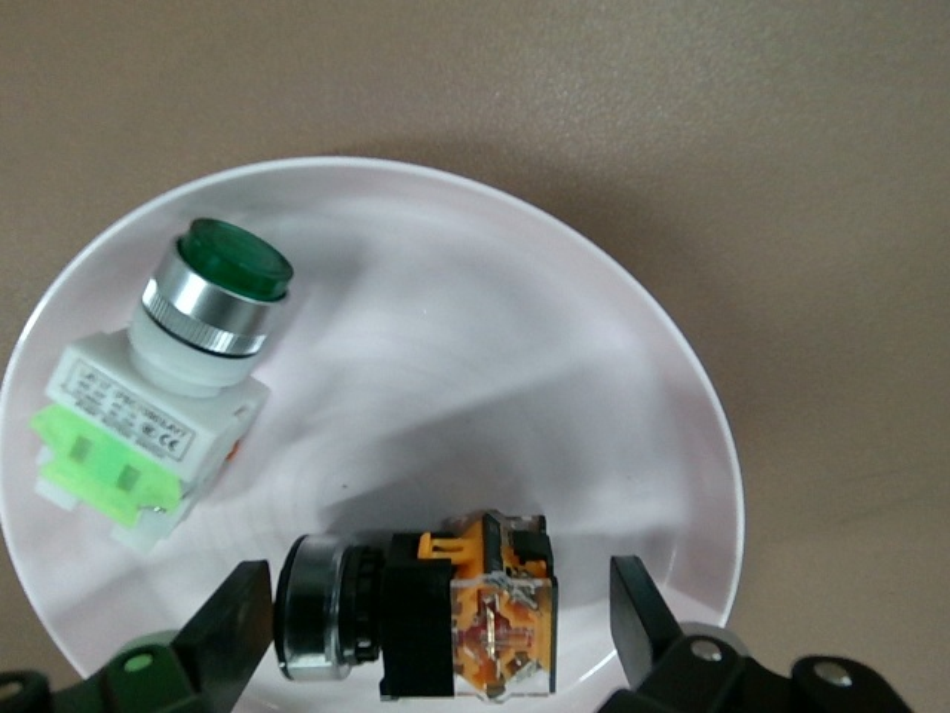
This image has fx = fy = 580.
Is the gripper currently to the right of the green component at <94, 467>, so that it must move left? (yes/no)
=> Yes
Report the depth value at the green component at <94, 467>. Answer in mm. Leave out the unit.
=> 127
